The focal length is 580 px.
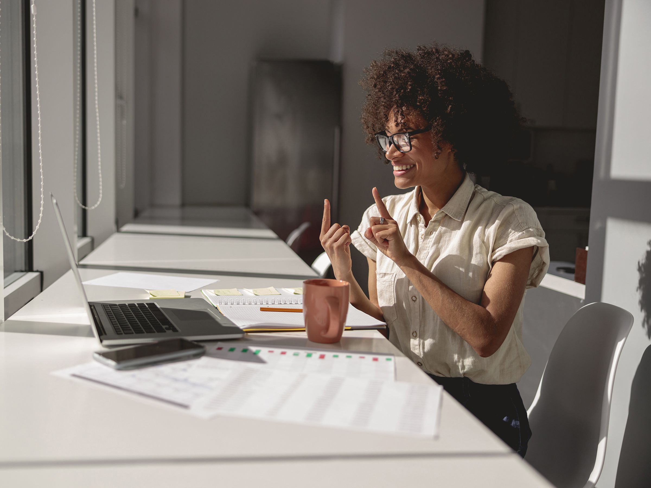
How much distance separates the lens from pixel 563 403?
4.34 ft

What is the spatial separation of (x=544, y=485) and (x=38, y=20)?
6.71ft

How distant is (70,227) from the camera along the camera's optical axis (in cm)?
214

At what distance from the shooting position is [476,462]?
62 centimetres

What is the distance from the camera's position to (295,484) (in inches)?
22.5

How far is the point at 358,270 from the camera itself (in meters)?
4.62

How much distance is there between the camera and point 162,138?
5.37m

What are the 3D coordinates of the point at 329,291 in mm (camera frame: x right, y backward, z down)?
(8, -1019, 83)

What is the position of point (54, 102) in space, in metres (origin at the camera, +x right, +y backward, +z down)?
(-0.93, -2.00, -0.49)

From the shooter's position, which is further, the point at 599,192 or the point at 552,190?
the point at 552,190

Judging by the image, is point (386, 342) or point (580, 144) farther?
point (580, 144)

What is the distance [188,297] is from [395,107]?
0.69 meters

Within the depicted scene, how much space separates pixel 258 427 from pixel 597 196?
151 centimetres

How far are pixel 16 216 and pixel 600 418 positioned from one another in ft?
6.12

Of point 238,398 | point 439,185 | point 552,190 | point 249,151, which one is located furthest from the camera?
point 249,151

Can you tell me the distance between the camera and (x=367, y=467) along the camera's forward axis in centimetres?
60

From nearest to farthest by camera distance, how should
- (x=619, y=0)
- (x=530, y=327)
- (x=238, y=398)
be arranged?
1. (x=238, y=398)
2. (x=619, y=0)
3. (x=530, y=327)

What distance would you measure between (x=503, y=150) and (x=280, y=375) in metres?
0.95

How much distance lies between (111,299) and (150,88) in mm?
4312

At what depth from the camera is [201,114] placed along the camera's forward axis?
215 inches

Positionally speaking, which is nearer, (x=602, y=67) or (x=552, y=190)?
(x=602, y=67)

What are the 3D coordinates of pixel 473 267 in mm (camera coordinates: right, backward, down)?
(342, -1342, 55)

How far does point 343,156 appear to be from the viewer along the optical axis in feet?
15.3
